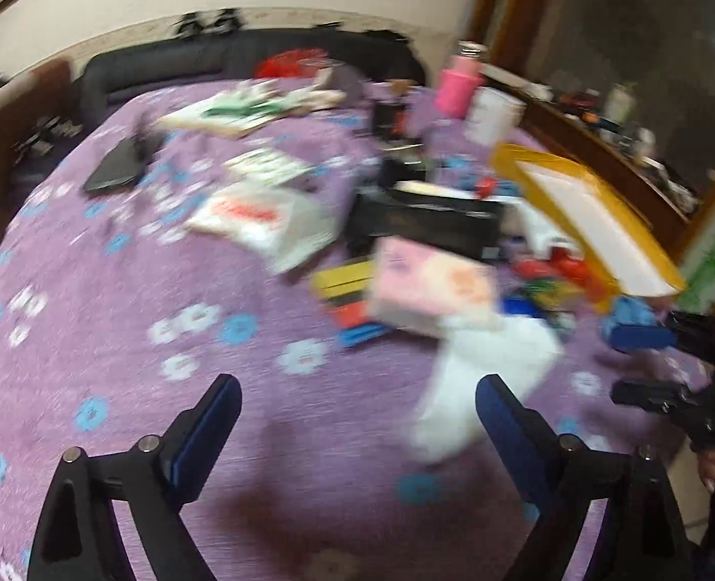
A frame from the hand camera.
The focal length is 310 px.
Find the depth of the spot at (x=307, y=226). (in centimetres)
~20.9cm

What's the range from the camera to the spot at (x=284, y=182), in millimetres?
~253mm

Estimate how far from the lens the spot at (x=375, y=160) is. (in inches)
~14.0in

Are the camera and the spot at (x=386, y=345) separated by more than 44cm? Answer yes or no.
No

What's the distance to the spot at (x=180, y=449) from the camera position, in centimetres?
~6.4cm

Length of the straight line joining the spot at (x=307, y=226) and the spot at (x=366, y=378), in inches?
~4.3in

